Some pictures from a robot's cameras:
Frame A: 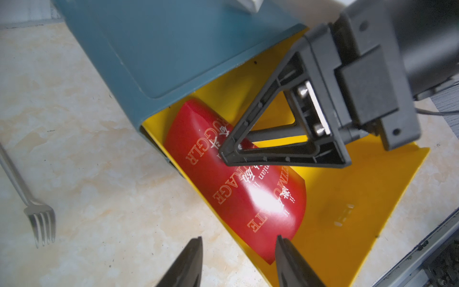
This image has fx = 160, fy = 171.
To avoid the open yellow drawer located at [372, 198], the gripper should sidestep left.
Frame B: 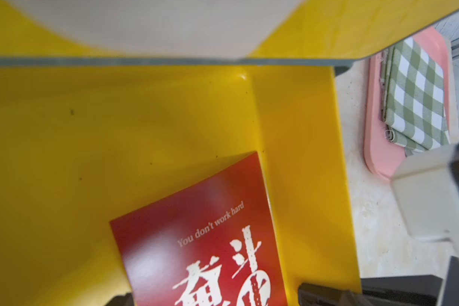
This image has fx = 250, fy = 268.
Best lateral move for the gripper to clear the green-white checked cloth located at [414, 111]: left.
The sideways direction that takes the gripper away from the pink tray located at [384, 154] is left.
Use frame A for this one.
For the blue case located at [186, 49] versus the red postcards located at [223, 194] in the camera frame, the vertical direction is up.
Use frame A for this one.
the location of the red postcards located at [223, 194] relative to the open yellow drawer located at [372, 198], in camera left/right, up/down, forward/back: 5.3 inches left, 0.3 inches up and 0.5 inches back
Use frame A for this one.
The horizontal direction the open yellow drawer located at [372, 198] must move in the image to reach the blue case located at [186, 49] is left.
